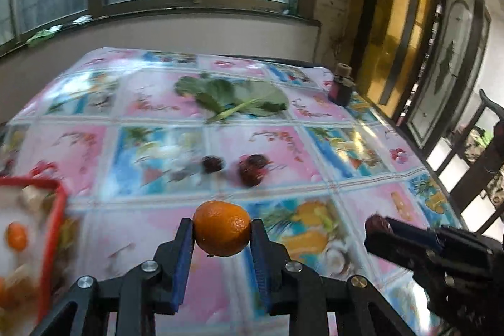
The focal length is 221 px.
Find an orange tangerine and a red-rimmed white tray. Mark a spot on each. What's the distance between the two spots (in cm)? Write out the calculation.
Orange tangerine: at (222, 227), depth ~ 11.2 cm
Red-rimmed white tray: at (56, 198), depth ~ 18.8 cm
Difference in the image plane ~ 17.9 cm
Depth difference = 18.8 - 11.2 = 7.6 cm
Straight-line distance = sqrt(difference in the image plane**2 + depth difference**2) = sqrt(17.9**2 + 7.6**2) = 19.4 cm
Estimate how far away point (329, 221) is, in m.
0.228
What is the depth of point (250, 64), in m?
0.488
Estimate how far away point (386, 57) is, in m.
0.931
